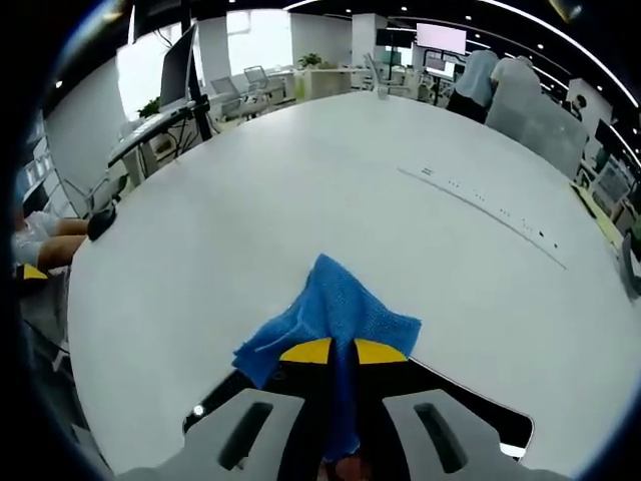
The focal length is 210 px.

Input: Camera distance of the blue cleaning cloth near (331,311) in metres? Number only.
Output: 0.124
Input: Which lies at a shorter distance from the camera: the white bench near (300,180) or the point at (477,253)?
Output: point at (477,253)
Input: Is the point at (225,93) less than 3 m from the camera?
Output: Yes.
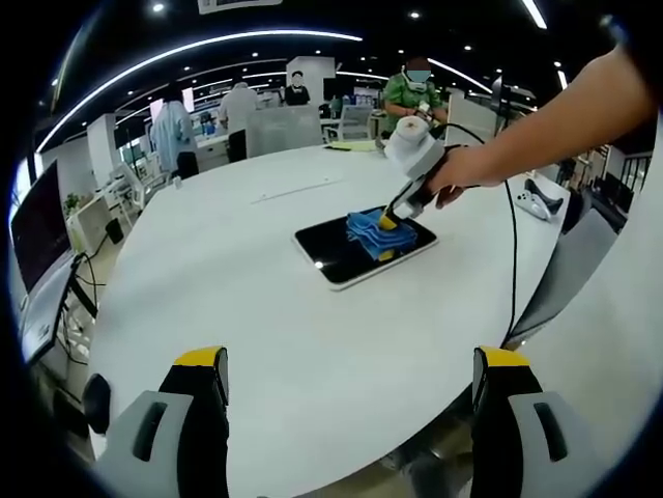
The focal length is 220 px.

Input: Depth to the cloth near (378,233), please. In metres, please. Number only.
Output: 0.375
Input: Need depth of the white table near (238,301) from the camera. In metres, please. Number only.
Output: 0.287
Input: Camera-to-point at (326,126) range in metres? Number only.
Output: 2.806
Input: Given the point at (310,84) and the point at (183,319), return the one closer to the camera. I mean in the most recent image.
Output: point at (183,319)
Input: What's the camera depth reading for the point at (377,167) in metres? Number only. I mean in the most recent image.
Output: 0.774
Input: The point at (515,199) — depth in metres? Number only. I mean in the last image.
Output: 0.621
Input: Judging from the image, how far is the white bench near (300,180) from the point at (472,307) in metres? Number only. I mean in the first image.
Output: 0.248
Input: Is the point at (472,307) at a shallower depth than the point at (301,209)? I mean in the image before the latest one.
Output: Yes.
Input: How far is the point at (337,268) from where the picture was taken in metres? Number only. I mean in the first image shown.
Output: 0.143
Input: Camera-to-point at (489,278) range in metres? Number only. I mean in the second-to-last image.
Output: 0.166
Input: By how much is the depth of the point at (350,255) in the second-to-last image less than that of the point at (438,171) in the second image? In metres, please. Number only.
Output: 0.080
